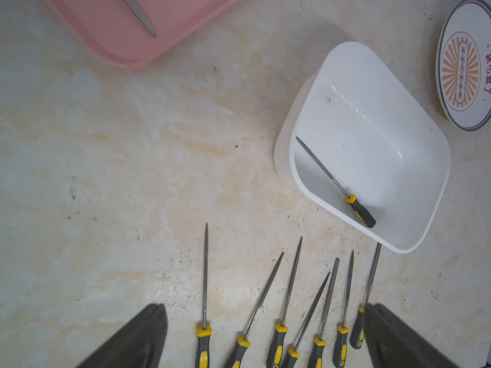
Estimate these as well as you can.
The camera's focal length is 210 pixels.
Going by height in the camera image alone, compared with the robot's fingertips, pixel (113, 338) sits lower.
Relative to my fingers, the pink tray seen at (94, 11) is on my left.
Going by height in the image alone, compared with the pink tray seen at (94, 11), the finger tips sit lower.
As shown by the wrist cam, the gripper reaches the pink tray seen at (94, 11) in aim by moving up.
